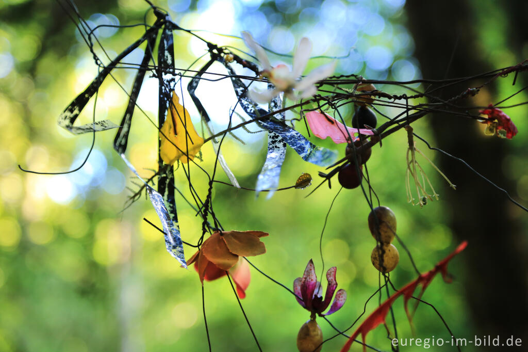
**Question:** How far back from the lens is the pink petal at (331, 127)? Answer in a sentence.
**Answer:** Its depth is about 27.9 centimetres.

**Question:** From this vantage point, how far off is the yellow leaf at (179, 136)? Answer in a sentence.
**Answer:** It's 27.6 centimetres away.

**Question:** depth of the purple striped flower at (315, 291) relative to point (495, 116), how much more
Answer in a sentence.
**Answer:** It's 3.7 centimetres deeper.

**Question:** Determine whether the hanging plant fragment at (416, 177) is positioned farther from the camera than point (300, 54). Return a boolean.
**Answer:** True

**Question:** need distance the pink petal at (331, 127) to the hanging plant fragment at (416, 177)
Tell me briefly.
**Answer:** Roughly 5.7 centimetres.

**Question:** Need depth of the dark brown seed pod at (383, 224) from the camera. Tell me briefly.
**Answer:** Maybe 25.1 centimetres.

**Question:** Estimate how far from the lens point (165, 130) is. Answer in a sentence.
**Answer:** The depth is 27.6 centimetres.

**Question:** Give me the depth of point (167, 43). Answer in a sentence.
**Answer:** I'd say 28.6 centimetres.

